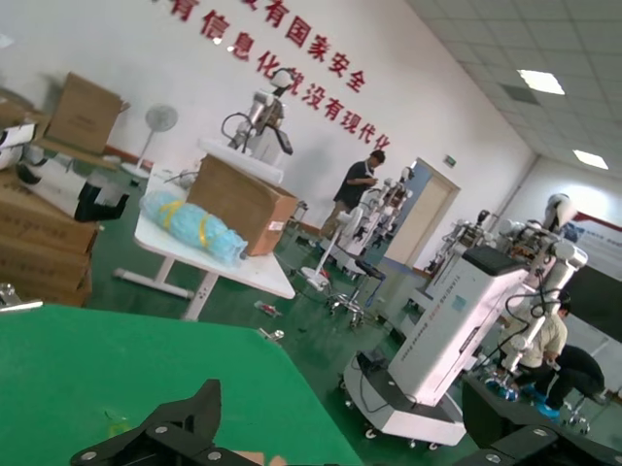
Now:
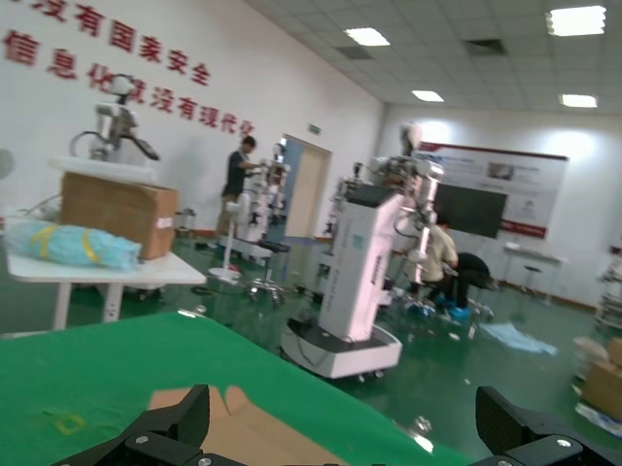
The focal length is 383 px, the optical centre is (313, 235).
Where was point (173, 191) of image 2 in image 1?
[293, 198]
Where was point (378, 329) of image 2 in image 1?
[449, 400]
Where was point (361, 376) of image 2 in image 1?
[413, 441]
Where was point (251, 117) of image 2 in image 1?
[389, 134]
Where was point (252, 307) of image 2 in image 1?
[328, 319]
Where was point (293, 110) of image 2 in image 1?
[435, 136]
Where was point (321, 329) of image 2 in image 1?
[388, 375]
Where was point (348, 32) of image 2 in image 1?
[522, 72]
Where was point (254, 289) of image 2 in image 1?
[336, 303]
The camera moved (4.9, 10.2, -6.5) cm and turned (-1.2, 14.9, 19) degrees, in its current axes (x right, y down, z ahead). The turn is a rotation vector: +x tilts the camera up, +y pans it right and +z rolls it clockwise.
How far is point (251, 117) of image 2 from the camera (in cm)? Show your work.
In image 1: (389, 134)
Lens distortion: small
Corrected for the turn = (389, 134) rotated by (1.2, -14.9, -19) degrees = (252, 123)
Parallax in y = 123 − 117 = 6 px, too small to triangulate
Depth ≈ 624.2 cm
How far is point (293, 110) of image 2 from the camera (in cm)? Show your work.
In image 1: (435, 136)
Lens distortion: small
Corrected for the turn = (435, 136) rotated by (1.2, -14.9, -19) degrees = (295, 114)
Parallax in y = 114 − 110 = 4 px, too small to triangulate
Depth ≈ 685.3 cm
